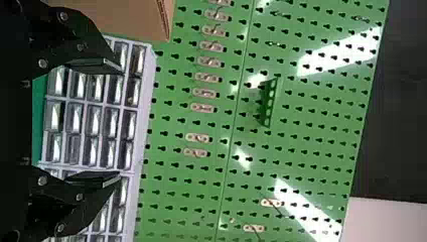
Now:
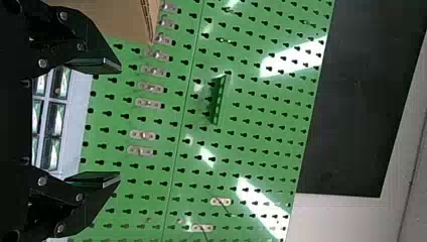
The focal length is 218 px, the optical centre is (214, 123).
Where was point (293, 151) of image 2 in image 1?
[346, 153]
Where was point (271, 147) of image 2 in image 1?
[322, 149]
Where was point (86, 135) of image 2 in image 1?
[148, 138]
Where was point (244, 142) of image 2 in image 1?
[294, 144]
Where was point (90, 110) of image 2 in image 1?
[151, 115]
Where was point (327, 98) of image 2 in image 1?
[382, 96]
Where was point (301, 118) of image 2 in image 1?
[354, 118]
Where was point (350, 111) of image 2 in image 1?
[410, 109]
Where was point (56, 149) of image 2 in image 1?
[130, 151]
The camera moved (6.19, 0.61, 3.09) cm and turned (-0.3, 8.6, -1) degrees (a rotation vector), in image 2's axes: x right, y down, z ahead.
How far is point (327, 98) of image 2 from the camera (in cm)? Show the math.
Same point in image 1: (382, 96)
Lens distortion: small
Corrected for the turn = (382, 96) rotated by (0.3, -8.6, 1) degrees = (335, 100)
Shift in x = 335 - 327 = 8 px, too small to triangulate
Depth ≈ 102.2 cm
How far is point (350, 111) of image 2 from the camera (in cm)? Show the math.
Same point in image 1: (410, 109)
Lens distortion: small
Corrected for the turn = (410, 109) rotated by (0.3, -8.6, 1) degrees = (358, 112)
Shift in x = 358 - 350 = 8 px, too small to triangulate
Depth ≈ 108.6 cm
